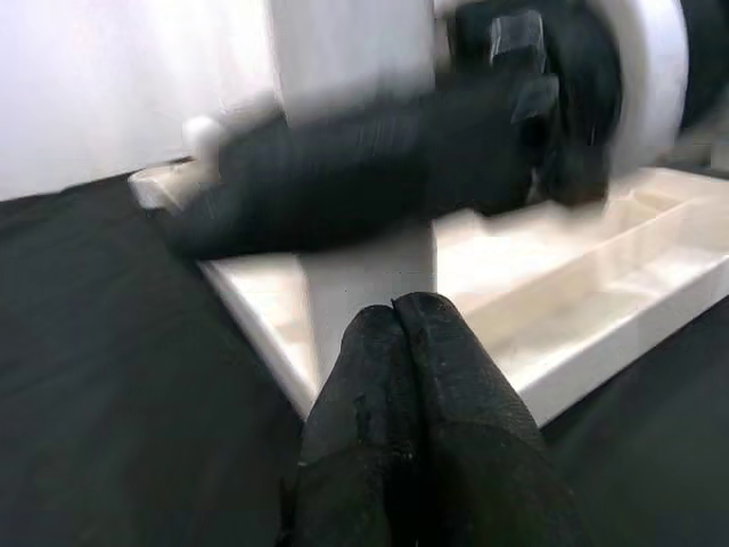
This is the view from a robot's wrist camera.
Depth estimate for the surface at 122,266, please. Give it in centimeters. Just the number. 35.5
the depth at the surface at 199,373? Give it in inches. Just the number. 9.8
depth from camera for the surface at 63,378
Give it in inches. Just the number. 9.9
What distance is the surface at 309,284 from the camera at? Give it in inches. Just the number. 5.0
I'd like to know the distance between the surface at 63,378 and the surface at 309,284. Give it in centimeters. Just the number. 20.5
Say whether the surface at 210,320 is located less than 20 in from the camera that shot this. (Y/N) Y
